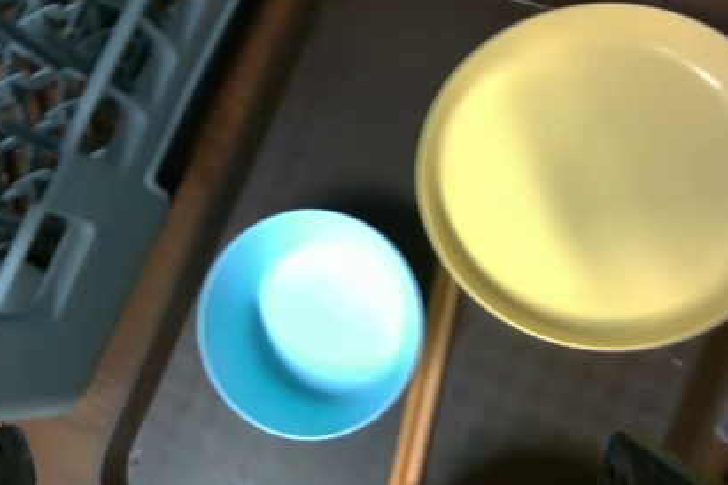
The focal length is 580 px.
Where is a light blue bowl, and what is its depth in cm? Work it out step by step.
Position in the image: (310, 305)
Opposite edges: (230, 244), (390, 404)
Size in pixels = sqrt((390 - 230)**2 + (404 - 244)**2) = 226 px
Real size ~ 12.2 cm
Distance = focal length * real size / size in pixels = 580 * 12.2 / 226 = 31.3 cm
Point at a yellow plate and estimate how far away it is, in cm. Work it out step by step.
Position in the image: (615, 163)
Opposite edges: (611, 4), (611, 349)
Size in pixels = 349 - 4 = 345 px
Real size ~ 18.7 cm
Distance = focal length * real size / size in pixels = 580 * 18.7 / 345 = 31.4 cm
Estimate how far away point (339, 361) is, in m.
0.34
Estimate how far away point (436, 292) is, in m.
0.33
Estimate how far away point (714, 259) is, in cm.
29.4
